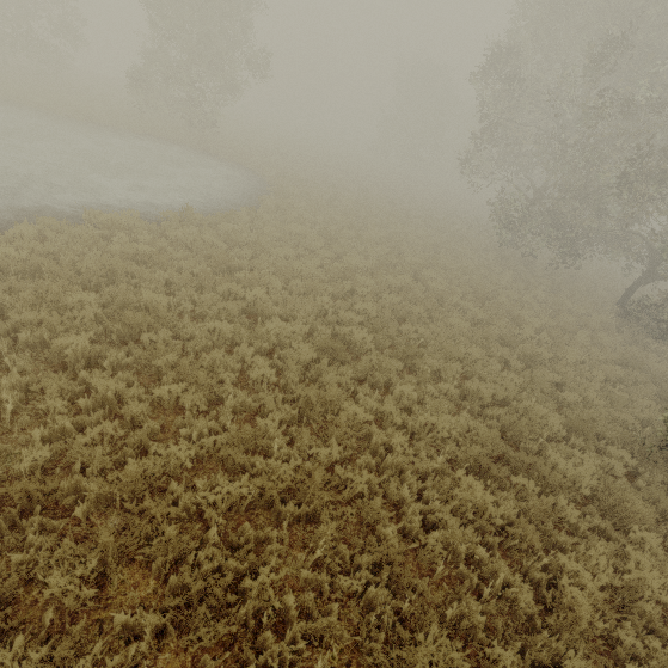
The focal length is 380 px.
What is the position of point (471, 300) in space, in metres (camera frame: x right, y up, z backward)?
(5.22, 1.27, -14.49)

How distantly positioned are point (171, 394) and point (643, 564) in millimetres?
8002

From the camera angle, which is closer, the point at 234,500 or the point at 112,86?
the point at 234,500

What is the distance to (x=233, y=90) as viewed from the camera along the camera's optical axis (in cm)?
2767

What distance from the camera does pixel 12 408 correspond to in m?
5.15

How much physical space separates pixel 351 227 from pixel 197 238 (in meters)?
8.73

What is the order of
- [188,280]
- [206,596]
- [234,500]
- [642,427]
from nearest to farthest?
[206,596]
[234,500]
[188,280]
[642,427]

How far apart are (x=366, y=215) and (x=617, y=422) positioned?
49.5 feet

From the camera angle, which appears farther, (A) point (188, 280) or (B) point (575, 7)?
(B) point (575, 7)

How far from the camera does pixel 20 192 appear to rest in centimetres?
1204

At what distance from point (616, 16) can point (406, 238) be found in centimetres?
1472

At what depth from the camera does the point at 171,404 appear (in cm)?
633

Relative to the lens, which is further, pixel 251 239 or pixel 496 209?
pixel 496 209

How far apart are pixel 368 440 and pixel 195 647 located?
4.14 meters

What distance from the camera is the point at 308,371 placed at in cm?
831

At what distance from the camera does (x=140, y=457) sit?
17.9 feet

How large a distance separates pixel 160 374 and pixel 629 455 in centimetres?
967

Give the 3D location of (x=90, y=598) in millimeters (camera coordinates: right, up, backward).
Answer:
(-2521, -2732, -3948)

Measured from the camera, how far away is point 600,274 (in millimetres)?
27735

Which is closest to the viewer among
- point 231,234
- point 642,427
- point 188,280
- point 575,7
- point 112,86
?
point 188,280

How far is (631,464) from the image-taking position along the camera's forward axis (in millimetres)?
8524
